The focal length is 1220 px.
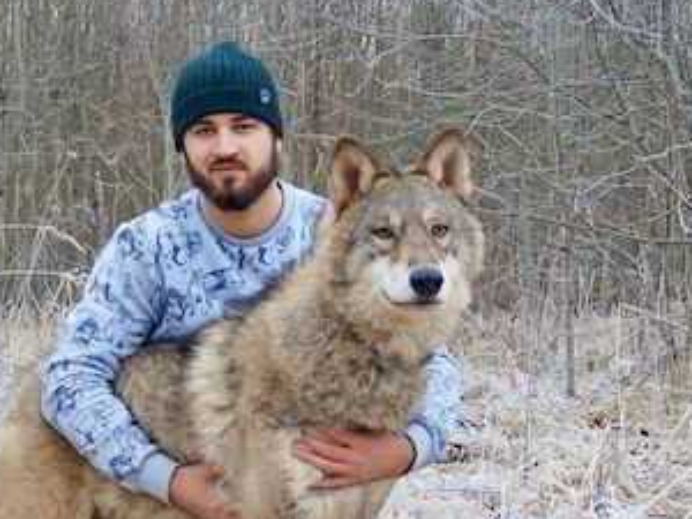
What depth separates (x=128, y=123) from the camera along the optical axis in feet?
35.8

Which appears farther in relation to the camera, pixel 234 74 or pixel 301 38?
pixel 301 38

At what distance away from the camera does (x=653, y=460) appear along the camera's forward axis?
4.98 meters

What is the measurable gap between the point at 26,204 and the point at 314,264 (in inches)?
317

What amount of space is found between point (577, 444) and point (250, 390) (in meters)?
2.52

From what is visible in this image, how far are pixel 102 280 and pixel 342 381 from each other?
0.91 m

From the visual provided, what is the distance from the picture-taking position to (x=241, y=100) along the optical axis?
3.57m

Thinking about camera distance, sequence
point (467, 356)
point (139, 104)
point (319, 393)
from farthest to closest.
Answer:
1. point (139, 104)
2. point (467, 356)
3. point (319, 393)

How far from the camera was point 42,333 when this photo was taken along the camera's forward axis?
25.3 ft

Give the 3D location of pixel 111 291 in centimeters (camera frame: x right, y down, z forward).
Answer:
(-71, 10, 365)

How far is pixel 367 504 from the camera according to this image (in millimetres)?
3264

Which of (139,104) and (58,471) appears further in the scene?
(139,104)

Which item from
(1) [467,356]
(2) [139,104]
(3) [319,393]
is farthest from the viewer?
(2) [139,104]

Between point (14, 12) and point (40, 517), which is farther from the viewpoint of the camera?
point (14, 12)

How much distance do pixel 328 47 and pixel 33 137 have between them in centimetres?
288

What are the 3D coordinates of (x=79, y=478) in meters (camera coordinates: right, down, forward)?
(-0.78, 0.64, 3.50)

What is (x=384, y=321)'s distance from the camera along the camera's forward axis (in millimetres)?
3199

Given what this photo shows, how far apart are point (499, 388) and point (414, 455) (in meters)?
4.01

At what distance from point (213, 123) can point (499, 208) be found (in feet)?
16.4

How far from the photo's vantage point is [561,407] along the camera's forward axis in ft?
21.8

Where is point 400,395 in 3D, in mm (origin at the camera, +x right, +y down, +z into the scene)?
(143, 360, 3235)

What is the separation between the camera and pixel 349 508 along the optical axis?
3209 mm

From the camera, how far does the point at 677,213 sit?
6732 mm
